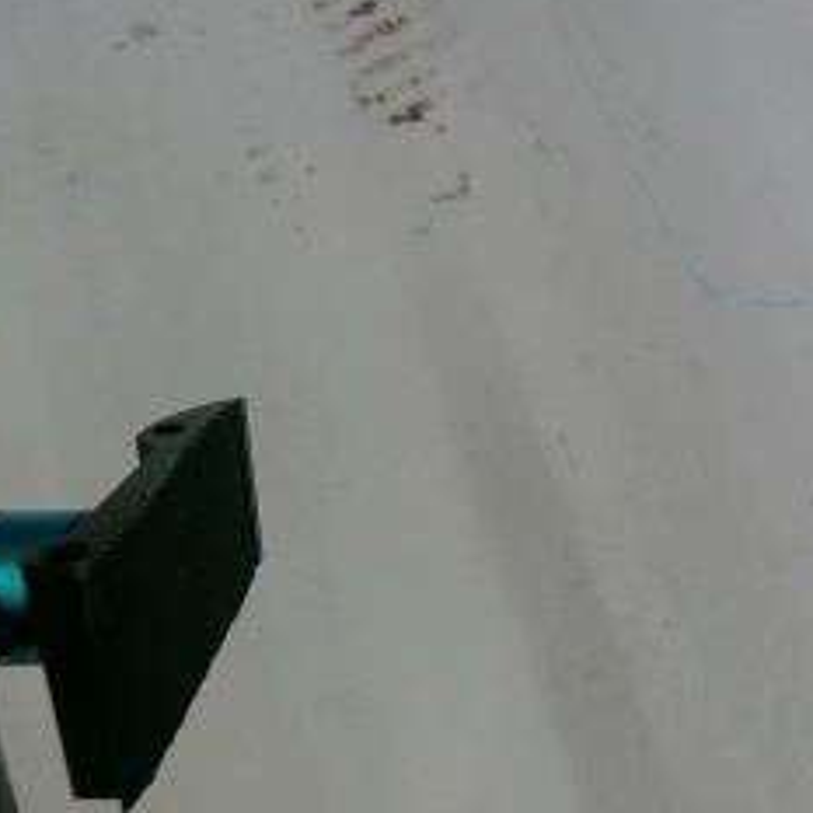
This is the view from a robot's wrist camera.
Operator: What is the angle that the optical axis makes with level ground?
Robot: 79 deg
